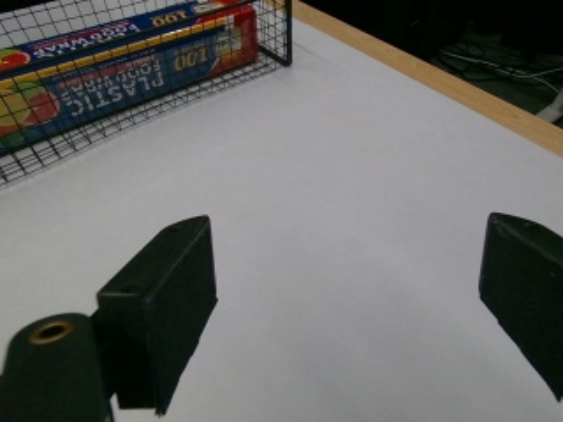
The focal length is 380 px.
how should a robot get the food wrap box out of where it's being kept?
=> grip it gently so the box doesn't get crushed, and lift it clear of the wire mesh before moving it away.
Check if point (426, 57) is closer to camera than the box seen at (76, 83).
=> no
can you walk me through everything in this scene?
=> a dark two-fingered gripper is held open over a plain white surface with nothing between its fingers. at the upper left, a black wire mesh basket holds colorful boxes, one of them labelled plastic food wrap. a wooden edge runs along the upper right, with some cables in the dark area beyond it.
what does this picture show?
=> an open gripper above a white tabletop, with a wire basket of food wrap boxes in the upper left corner.
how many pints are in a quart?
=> two pints
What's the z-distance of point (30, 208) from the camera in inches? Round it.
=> I'd say 11 in.
